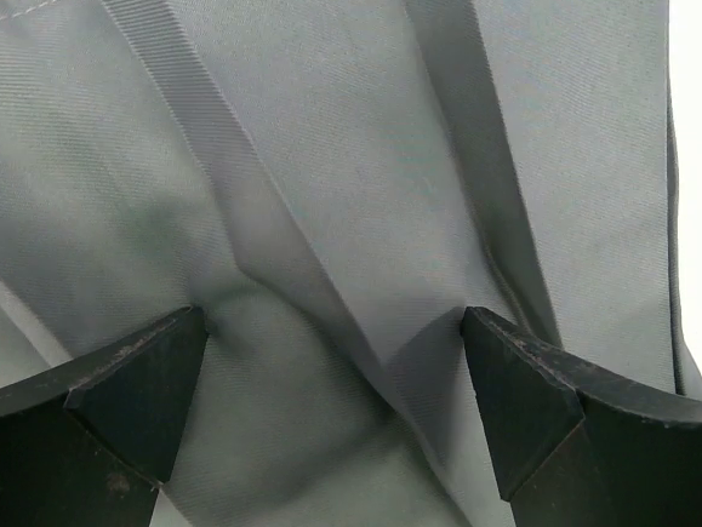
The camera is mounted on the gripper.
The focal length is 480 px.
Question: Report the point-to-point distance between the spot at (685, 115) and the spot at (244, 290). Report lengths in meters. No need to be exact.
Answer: roughly 0.21 meters

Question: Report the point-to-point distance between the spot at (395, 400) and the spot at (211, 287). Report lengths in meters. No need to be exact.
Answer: roughly 0.07 meters

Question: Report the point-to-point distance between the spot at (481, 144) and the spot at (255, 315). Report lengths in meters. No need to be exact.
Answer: roughly 0.09 meters

